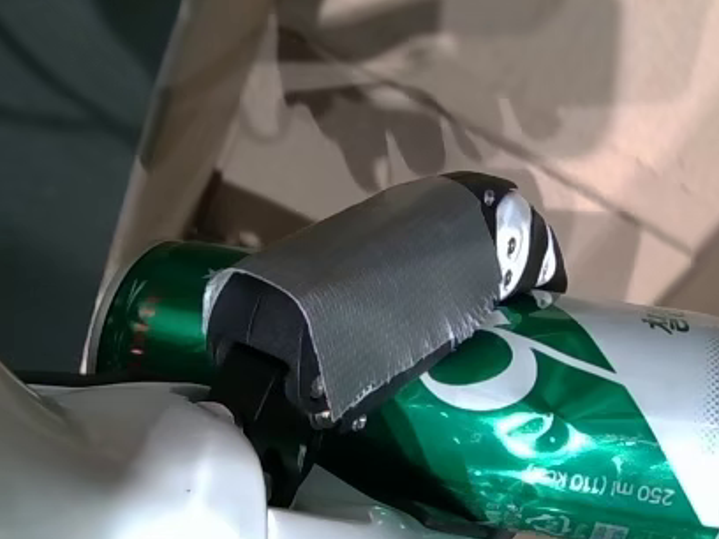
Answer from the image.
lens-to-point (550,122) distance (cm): 24.7
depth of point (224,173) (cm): 27.0
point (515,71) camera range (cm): 23.8
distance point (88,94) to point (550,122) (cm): 16.7
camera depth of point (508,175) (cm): 25.9
